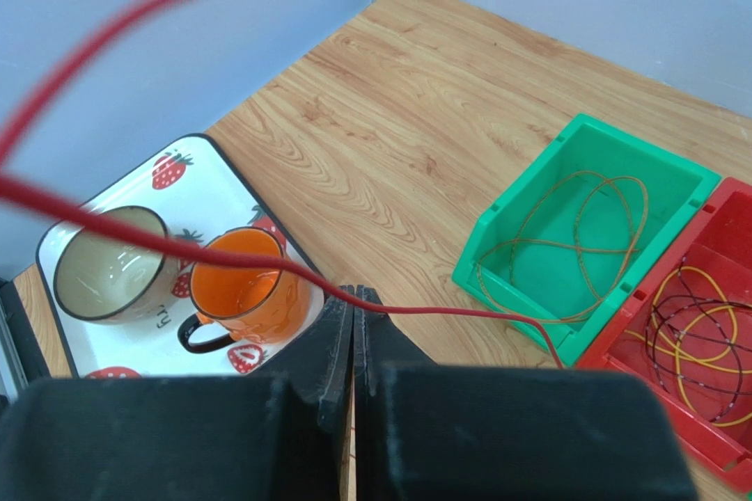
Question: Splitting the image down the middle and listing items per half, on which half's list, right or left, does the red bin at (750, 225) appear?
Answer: right

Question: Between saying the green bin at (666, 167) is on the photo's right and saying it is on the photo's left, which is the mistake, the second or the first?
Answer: the second

